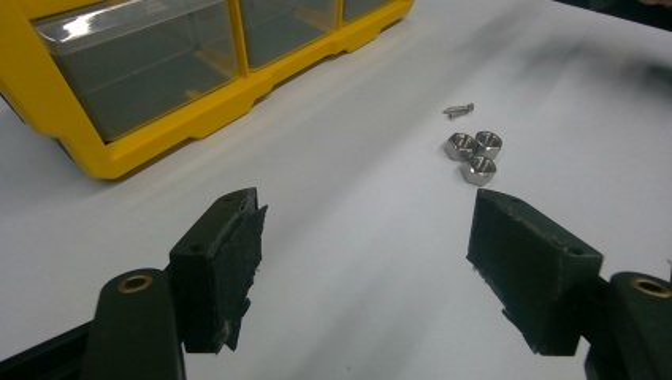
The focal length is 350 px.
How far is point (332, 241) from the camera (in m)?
0.22
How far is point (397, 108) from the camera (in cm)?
31.3
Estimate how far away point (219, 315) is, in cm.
7.2
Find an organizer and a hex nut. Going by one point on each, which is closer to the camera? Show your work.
Organizer: pixel (132, 75), depth ≈ 21.5 cm
Hex nut: pixel (479, 168), depth ≈ 25.5 cm
Compare the depths: 21.5 < 25.5
Closer: organizer
